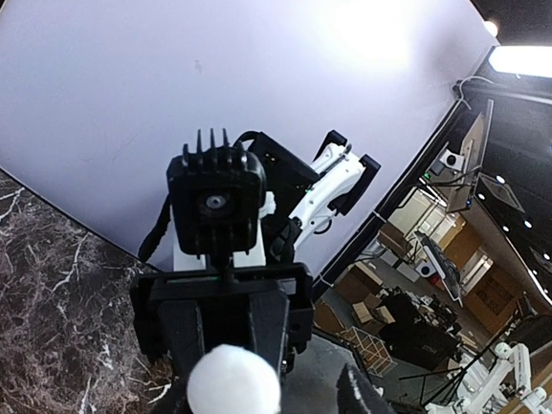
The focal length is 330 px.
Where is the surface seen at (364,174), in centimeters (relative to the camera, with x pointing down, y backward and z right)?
(-4.7, -45.9, 12.6)

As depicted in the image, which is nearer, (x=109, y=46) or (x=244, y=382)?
(x=244, y=382)

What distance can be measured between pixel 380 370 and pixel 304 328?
291.9cm

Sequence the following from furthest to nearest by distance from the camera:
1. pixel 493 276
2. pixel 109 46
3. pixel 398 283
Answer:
pixel 493 276 → pixel 398 283 → pixel 109 46

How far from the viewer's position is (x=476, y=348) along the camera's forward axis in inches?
151.66

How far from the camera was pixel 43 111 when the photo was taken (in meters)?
0.56

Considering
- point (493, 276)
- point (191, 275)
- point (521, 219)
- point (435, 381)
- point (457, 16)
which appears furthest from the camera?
point (493, 276)

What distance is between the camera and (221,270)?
6.97 inches

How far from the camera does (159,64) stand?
1.870 ft

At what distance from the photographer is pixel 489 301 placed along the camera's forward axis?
4.64 m

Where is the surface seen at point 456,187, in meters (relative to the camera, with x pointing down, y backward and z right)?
(-0.042, -0.641, 0.393)

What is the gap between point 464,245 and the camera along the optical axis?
4.96 metres

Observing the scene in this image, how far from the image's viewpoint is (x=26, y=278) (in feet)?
1.27

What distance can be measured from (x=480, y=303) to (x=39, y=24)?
6.13 metres

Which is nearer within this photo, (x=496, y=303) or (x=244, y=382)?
(x=244, y=382)

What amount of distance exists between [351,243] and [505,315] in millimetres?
5481

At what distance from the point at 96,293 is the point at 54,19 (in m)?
0.56

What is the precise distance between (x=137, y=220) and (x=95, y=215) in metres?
0.10

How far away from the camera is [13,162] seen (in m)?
0.58

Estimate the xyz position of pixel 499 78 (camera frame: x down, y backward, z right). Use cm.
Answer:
(-25.0, -50.9, 44.1)

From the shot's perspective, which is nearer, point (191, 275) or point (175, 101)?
point (191, 275)

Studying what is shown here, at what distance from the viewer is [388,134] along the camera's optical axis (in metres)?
0.69

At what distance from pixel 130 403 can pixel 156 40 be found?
619 mm
